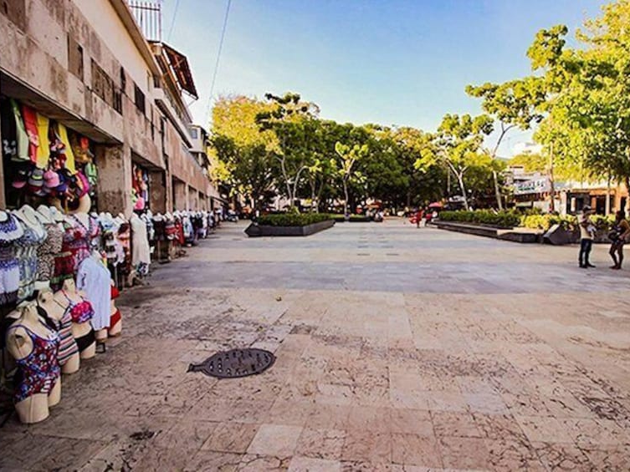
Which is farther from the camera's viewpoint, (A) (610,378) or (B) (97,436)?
(A) (610,378)

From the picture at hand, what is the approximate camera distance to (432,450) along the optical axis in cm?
246

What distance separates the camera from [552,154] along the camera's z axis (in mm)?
18042

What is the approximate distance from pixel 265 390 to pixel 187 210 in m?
13.9

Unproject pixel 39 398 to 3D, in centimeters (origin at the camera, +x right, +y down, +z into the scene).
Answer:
(-191, 114, 292)

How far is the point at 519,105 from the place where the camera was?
1929cm

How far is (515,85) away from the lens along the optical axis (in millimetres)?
18332

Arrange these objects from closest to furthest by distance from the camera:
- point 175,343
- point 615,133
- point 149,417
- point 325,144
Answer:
point 149,417
point 175,343
point 615,133
point 325,144

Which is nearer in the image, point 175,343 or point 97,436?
point 97,436

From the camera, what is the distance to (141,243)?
7.70 meters

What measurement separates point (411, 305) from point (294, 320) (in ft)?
6.20

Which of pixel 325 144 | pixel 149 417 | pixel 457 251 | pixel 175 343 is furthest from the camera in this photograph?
pixel 325 144

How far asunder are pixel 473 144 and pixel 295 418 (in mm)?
24782

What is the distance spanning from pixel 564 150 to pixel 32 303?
2066 cm

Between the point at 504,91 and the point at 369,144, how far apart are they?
22.1 m

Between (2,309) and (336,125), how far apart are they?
3654 centimetres

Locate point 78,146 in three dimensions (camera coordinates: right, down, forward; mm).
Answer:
(-3778, -1432, 6690)

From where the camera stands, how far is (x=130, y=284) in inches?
306

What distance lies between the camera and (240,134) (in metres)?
37.1

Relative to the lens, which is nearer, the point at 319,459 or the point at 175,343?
the point at 319,459

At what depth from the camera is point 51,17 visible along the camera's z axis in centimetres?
488

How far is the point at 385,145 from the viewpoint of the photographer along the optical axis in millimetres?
45273

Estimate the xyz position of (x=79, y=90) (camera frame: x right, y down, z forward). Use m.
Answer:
(-3.18, -1.97, 5.66)
